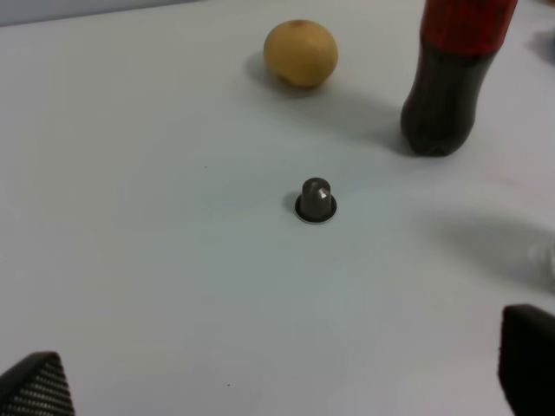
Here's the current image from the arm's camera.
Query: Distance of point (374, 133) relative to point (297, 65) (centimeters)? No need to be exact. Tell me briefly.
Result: Measured point to point, point (297, 65) and point (374, 133) are 10 cm apart.
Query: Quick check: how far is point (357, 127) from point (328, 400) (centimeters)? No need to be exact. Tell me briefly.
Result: In the real scene, point (357, 127) and point (328, 400) are separated by 26 cm, point to point.
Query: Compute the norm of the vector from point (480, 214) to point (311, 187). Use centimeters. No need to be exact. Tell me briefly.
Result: Between point (480, 214) and point (311, 187), the distance is 14 cm.
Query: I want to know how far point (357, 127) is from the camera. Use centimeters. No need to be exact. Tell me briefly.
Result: Point (357, 127) sits 50 cm from the camera.
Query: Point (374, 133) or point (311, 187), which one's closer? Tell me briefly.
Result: Weighing point (311, 187) against point (374, 133) for camera distance, the nearer is point (311, 187).
